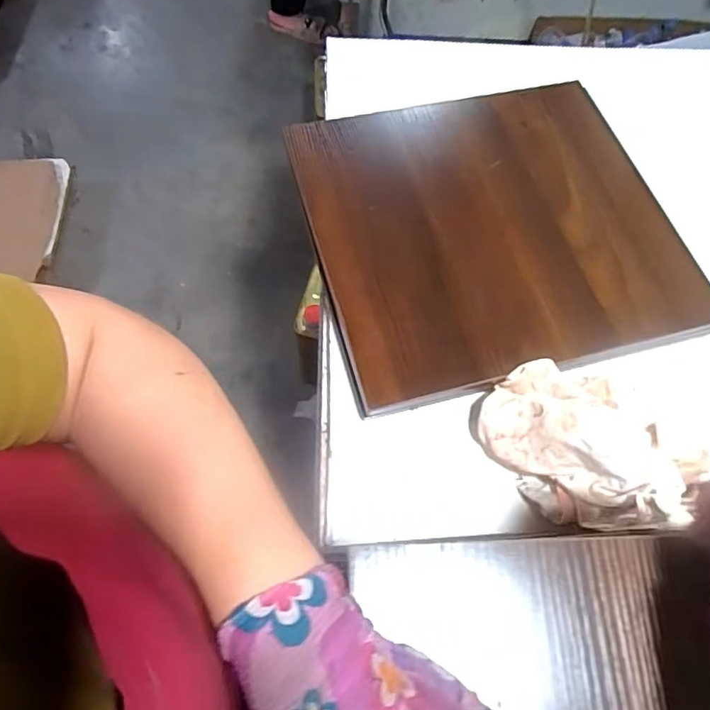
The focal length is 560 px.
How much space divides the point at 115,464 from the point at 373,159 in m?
0.47

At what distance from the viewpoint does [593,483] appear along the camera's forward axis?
1.559 feet

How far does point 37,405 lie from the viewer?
0.27 metres

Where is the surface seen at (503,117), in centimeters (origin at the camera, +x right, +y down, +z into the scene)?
(17.8, -28.5, 65.6)

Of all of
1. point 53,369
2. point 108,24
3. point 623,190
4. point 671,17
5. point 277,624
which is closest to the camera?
point 277,624

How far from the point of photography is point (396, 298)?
546 millimetres

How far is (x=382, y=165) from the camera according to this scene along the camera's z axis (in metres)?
0.62

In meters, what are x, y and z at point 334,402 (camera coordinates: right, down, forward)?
(-0.020, 0.045, 0.546)

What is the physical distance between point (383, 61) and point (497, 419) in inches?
22.19

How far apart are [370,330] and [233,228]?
1.49 meters

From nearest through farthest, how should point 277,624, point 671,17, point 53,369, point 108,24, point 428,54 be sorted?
point 277,624
point 53,369
point 428,54
point 671,17
point 108,24

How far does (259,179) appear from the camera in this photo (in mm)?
1882

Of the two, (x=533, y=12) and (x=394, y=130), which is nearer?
(x=394, y=130)

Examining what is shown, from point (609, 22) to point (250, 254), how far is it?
51.48 inches

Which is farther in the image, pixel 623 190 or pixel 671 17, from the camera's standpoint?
pixel 671 17

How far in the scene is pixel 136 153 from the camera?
1996 millimetres

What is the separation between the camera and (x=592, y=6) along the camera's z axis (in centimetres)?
155.9

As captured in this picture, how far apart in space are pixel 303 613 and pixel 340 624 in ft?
0.06

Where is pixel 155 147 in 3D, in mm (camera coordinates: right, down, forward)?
(-730, -763, 2003)

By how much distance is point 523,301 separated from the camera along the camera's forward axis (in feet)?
1.83

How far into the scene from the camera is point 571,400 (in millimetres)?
497

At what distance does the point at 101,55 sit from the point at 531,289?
2.47m

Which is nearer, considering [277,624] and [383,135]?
[277,624]
